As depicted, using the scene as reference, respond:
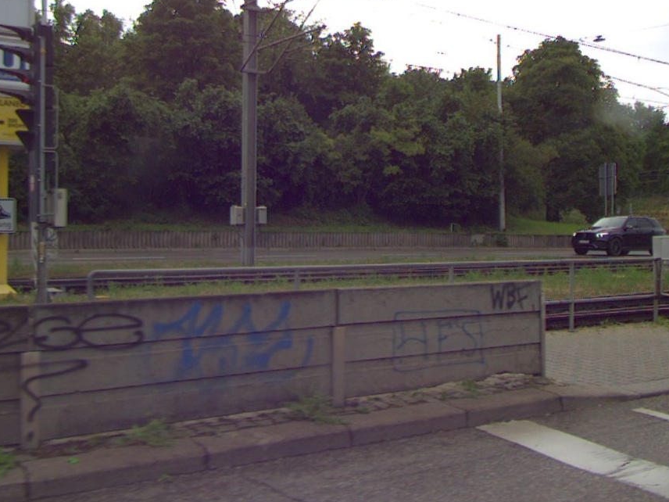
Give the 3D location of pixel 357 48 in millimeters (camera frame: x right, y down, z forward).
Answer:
(1477, -12660, 49679)

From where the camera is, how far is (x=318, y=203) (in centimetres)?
3744

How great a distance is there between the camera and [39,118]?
965 centimetres

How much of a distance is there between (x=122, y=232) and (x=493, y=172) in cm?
2209

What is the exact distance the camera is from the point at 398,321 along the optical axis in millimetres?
5818

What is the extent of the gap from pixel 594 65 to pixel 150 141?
44714mm

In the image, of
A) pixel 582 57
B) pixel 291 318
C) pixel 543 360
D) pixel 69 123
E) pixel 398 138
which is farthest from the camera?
pixel 582 57

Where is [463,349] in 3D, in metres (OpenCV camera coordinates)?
(0.99, 0.73, 6.15)

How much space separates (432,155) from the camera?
36.4 meters

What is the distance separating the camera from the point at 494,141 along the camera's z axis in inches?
1556

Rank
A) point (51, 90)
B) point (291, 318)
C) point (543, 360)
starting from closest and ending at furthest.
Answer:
point (291, 318) < point (543, 360) < point (51, 90)

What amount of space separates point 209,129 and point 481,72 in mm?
45045

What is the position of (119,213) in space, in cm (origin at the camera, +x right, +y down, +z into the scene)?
(-860, -145, 3003)

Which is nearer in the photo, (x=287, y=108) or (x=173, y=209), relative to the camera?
(x=173, y=209)

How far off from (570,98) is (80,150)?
38282mm

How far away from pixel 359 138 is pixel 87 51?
722 inches

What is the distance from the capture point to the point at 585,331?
939 centimetres

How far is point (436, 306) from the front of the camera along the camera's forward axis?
6046mm

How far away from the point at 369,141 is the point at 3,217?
27.6 meters

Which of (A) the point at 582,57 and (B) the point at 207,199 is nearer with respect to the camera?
(B) the point at 207,199

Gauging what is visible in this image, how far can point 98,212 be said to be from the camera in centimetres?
2947

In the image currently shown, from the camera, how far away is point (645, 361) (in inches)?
301

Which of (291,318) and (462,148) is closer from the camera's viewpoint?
(291,318)
